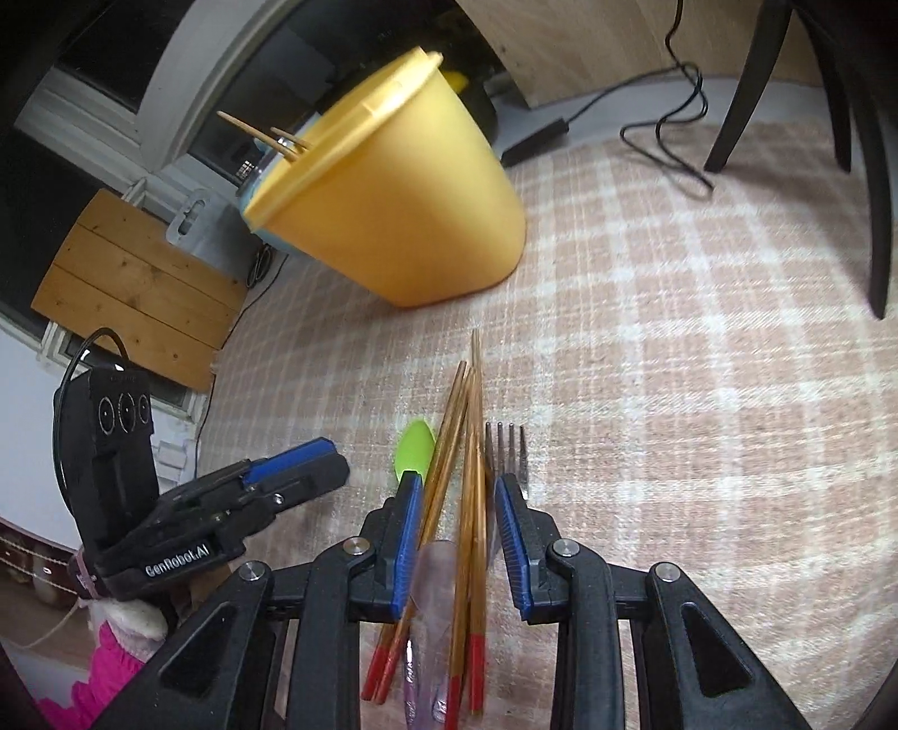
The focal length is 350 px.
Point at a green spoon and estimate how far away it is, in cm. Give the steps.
Pixel: (416, 445)
Edge pixels: (396, 446), (432, 456)
Size in the image = √((432 − 396)² + (456 − 446)²) = 37 px
Real size ≈ 2.1 cm
Depth = focal length × real size / size in the image = 350 × 2.1 / 37 = 19.9 cm
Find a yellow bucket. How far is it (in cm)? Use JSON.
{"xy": [400, 196], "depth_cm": 14.8}
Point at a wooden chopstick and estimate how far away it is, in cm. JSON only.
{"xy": [438, 462], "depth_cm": 18.4}
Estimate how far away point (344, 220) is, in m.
0.16
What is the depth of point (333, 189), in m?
0.14
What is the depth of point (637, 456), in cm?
13.8
